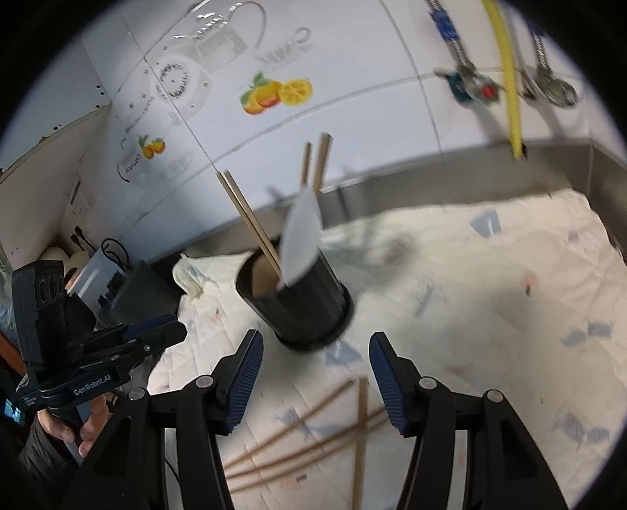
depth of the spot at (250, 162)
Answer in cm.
Around 33.3 centimetres
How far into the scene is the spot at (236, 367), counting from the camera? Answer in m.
Around 0.086 metres
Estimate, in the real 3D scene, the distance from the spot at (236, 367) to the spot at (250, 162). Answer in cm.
Around 32.6 centimetres
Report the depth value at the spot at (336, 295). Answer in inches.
Around 11.0 inches
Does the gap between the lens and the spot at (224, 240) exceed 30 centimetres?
Yes
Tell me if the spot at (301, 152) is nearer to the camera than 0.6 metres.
Yes
